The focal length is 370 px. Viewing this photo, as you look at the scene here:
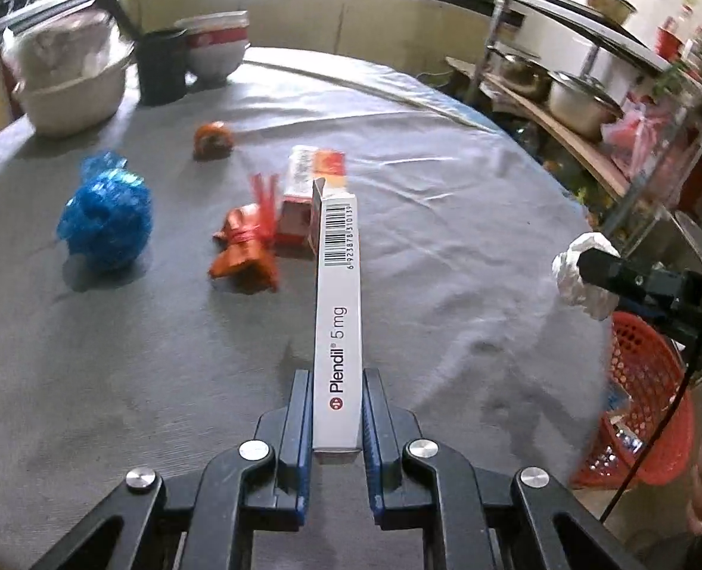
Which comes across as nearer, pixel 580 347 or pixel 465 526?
pixel 465 526

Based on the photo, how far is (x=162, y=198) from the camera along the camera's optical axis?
0.302 m

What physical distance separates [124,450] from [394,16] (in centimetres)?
169.3

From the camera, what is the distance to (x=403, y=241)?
0.321 meters

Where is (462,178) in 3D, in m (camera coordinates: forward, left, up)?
(0.413, -0.134, 0.127)

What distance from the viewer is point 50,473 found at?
140 mm

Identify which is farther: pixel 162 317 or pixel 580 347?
pixel 580 347

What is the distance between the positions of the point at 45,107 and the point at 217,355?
0.401 m

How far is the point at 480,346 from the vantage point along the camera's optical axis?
0.864 feet

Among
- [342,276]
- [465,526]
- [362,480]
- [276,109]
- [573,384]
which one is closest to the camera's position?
[465,526]

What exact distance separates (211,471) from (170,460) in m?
0.138

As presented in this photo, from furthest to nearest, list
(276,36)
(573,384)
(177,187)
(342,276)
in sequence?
1. (276,36)
2. (177,187)
3. (573,384)
4. (342,276)

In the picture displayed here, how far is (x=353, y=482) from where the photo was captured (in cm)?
18.6

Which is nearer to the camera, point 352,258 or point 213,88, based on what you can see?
point 352,258

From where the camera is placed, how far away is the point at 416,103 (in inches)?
21.37

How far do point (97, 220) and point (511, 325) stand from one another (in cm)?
32.6

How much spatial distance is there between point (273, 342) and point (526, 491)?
19.4 centimetres

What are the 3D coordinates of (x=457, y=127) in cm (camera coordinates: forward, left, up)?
(51.7, -16.8, 24.5)

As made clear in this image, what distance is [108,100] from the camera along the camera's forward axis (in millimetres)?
359

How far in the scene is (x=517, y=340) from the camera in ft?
0.898

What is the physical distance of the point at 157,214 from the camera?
0.288m

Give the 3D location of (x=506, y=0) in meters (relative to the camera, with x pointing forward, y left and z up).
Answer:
(0.757, -0.470, 0.826)

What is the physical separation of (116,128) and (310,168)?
0.302 meters
